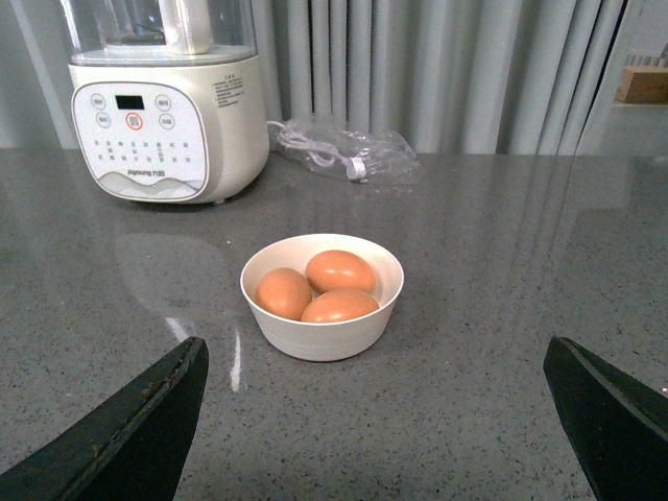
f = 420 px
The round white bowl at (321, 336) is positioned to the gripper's left.
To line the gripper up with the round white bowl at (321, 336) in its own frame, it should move 1.7 centimeters left and 10.8 centimeters down.
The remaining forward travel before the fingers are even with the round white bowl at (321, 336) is 12.8 centimeters.
